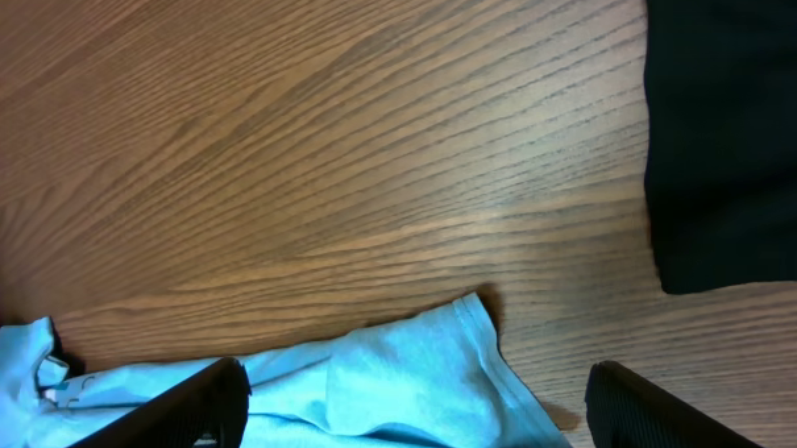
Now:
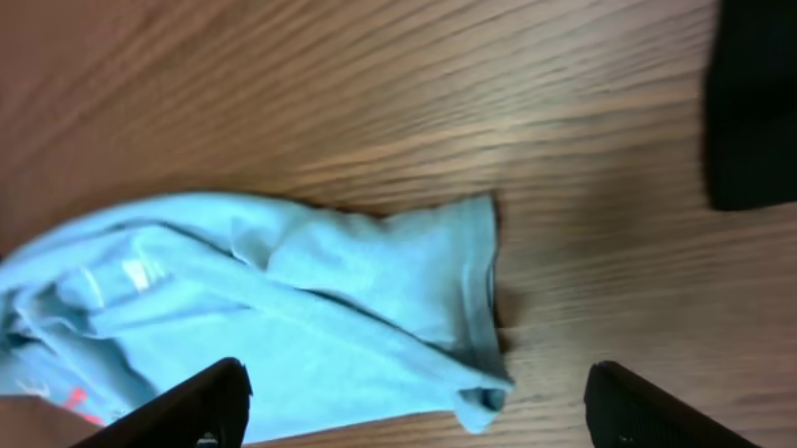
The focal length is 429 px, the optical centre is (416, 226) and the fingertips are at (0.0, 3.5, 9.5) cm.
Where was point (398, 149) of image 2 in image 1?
[393, 238]
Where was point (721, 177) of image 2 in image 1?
[667, 265]
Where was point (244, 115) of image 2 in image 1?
[259, 208]
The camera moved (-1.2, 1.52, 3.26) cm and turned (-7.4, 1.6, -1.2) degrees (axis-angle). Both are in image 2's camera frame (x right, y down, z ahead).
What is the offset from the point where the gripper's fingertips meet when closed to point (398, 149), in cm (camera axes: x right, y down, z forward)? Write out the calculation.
In image 1: (393, 238)
Lens distortion: small
Without the rotation = (393, 238) rotated by (7.4, -1.6, 1.2) degrees = (381, 182)
Disparity in y = 182 - 149 = 33 px
Pixels from centre = 182 - 226 = -44 px
Depth = (focal length × move down - pixels from centre × move ahead) / disparity = (429 × 1.52 - (-44) × 3.26) / 33 = (652.08 - (-143.44)) / 33 = 795.52 / 33 = 24.1 cm
Right of the camera = (x - centre x) × depth / focal length = (398 - 416) × 24.1 / 429 = -1.0 cm
Down from the camera = (y - centre y) × depth / focal length = (149 - 226) × 24.1 / 429 = -4.3 cm
From the fingertips = (right, down, depth) - fingertips = (-1.0, -4.3, 24.1) - (0.0, 3.5, 9.5) = (-1.0, -7.8, 14.6) cm
Would closing now pinch that exact spot? no
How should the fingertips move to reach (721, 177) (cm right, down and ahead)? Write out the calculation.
In image 1: (667, 265)
Lens distortion: small
Without the rotation = (667, 265) rotated by (7.4, -1.6, 1.2) degrees = (650, 214)
Disparity in x = 650 - 721 = -71 px
Pixels from centre = 650 - 416 = 234 px
Depth = (focal length × move right - pixels from centre × move ahead) / disparity = (429 × (-1.2) - 234 × 3.26) / (-71) = (-514.8 - 762.84) / (-71) = -1277.64 / (-71) = 18.0 cm
Right of the camera ≈ 13.0 cm
Down from the camera ≈ -2.1 cm
From the fingertips = (right, down, depth) - fingertips = (13.0, -2.1, 18.0) - (0.0, 3.5, 9.5) = (13.0, -5.6, 8.5) cm
Would closing now pinch that exact spot? no
